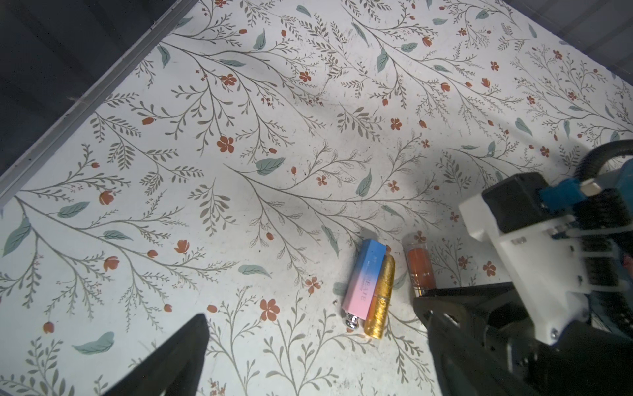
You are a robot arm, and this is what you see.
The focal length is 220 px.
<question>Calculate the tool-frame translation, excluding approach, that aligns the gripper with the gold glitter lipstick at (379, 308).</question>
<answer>6.0cm right and 9.5cm down</answer>
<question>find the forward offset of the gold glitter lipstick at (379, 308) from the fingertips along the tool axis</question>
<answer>8.1cm</answer>
